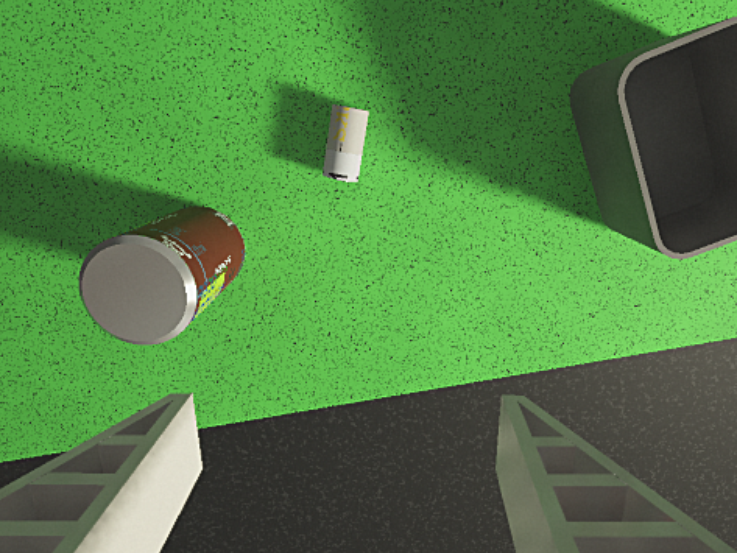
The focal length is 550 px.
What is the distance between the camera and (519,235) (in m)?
0.426

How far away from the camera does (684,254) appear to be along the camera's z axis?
0.336 meters

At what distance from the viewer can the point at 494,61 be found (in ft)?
1.290

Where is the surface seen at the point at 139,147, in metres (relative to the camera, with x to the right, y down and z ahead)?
(-0.167, -0.095, 0.419)

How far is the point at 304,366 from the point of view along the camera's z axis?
461 millimetres

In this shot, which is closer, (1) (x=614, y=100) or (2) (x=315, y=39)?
(1) (x=614, y=100)

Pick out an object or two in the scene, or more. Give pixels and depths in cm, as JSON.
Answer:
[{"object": "can", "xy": [161, 274], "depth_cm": 31.6}, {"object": "bin", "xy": [691, 137], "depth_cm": 39.9}, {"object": "battery", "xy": [345, 144], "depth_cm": 38.7}]

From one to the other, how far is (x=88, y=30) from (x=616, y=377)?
4.124 feet

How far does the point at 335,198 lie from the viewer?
423mm

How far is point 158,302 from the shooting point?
32.0cm

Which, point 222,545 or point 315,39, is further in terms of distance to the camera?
point 222,545

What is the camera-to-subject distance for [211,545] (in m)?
1.442

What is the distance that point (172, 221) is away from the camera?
0.359 m

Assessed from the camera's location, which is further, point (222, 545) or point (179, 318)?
point (222, 545)

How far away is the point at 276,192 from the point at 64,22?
180 mm

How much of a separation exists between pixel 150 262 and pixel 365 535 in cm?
130.7

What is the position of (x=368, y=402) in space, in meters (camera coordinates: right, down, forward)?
(0.002, 0.305, 1.319)

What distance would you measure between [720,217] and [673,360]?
105.1cm
